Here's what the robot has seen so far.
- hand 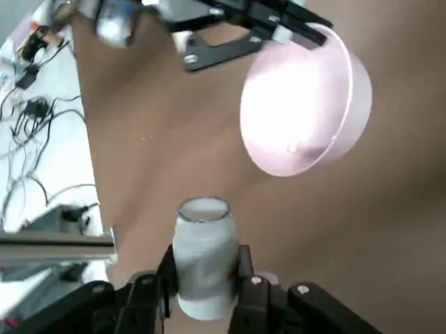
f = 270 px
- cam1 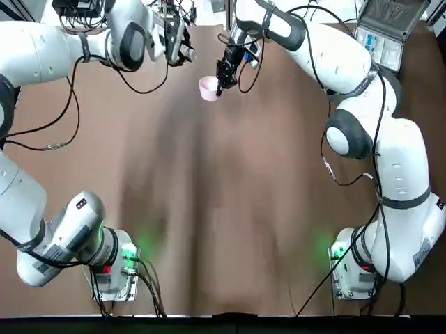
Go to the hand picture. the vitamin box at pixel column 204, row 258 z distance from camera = 4.9 inches
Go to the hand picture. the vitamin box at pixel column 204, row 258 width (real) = 1.2 inches
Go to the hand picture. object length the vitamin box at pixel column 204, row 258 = 2.4 inches
